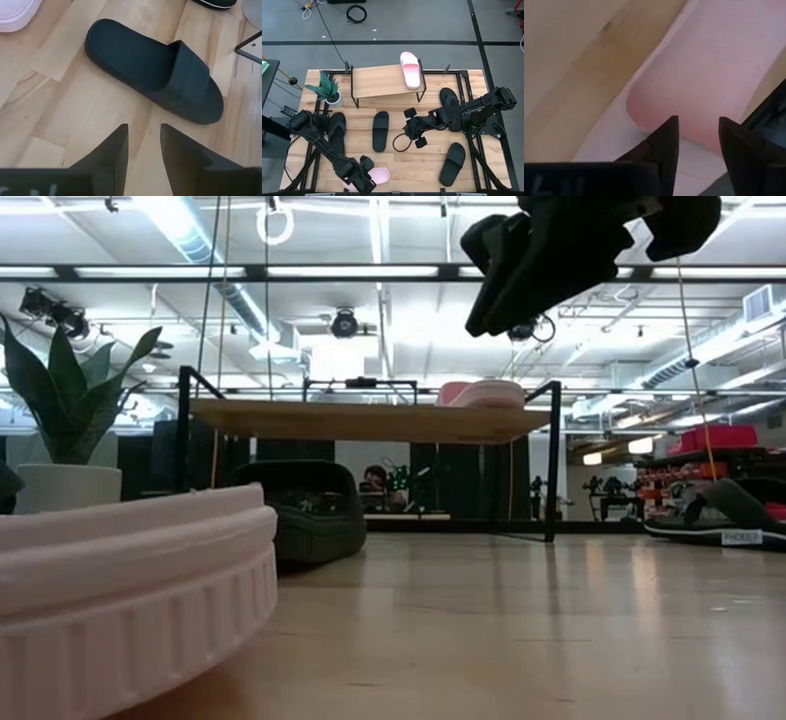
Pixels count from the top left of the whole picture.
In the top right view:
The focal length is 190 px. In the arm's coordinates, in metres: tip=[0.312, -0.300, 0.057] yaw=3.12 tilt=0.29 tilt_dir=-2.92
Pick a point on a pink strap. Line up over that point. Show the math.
Pink strap: at (727, 64)
Where the gripper would land: (676, 100)
Offset right in the image ≈ 0.045 m
Offset up in the image ≈ 0.029 m
Image right, in the arm's axes = (cos(yaw), sin(yaw)) = (cos(3.12), sin(3.12)) = (-1.000, 0.022)
Image up, in the arm's axes = (-sin(yaw), cos(yaw)) = (-0.022, -1.000)
Move = offset right · image right + offset up · image up = 0.045 · (-1.000, 0.022) + 0.029 · (-0.022, -1.000) = (-0.046, -0.028) m
Target = tip + move = (0.312, -0.300) + (-0.046, -0.028) = (0.266, -0.328) m
Length of the move = √((-0.046)² + (-0.028)²) = 0.054 m
Lined up already (within 0.02 m)? 0.054 ≥ 0.02, so no
